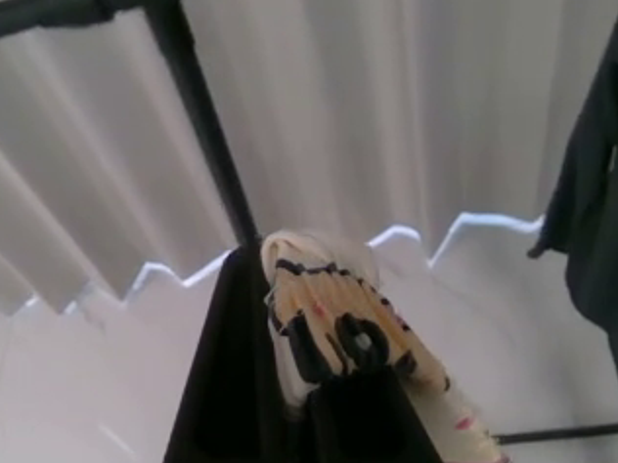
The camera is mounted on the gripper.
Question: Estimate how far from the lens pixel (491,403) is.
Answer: Estimated at 1.30 metres.

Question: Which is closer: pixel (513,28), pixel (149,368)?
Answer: It's pixel (513,28).

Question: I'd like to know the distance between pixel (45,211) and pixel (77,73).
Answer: That's roughly 0.36 metres.

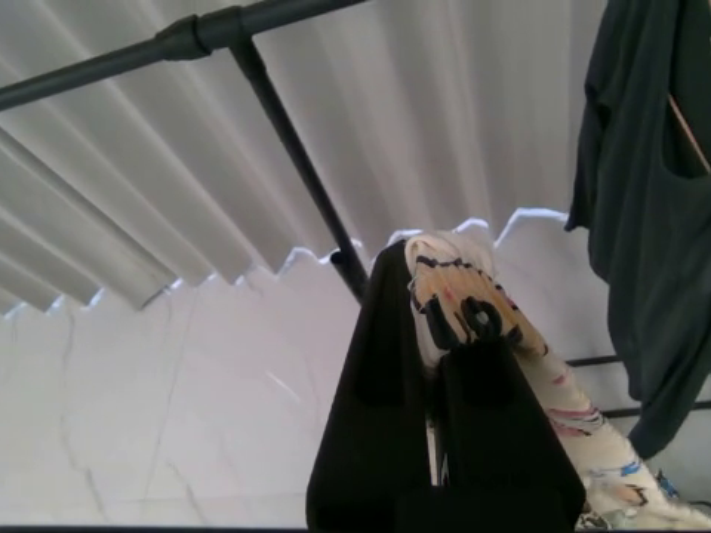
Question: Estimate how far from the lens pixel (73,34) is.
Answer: Estimated at 1.04 metres.

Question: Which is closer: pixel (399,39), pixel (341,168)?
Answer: It's pixel (399,39).

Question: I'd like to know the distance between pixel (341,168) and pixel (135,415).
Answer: That's roughly 1.06 metres.

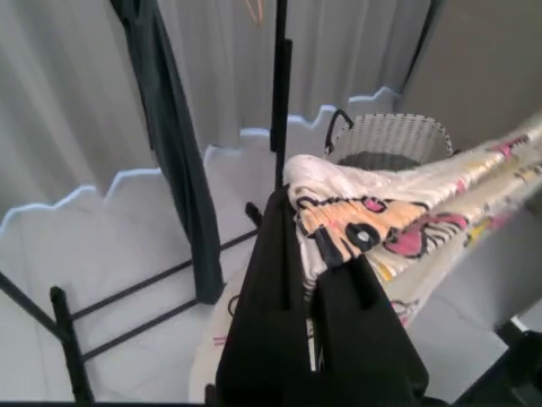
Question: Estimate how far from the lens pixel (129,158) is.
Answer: Estimated at 1.44 metres.

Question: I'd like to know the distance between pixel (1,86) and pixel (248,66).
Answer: That's roughly 0.82 metres.

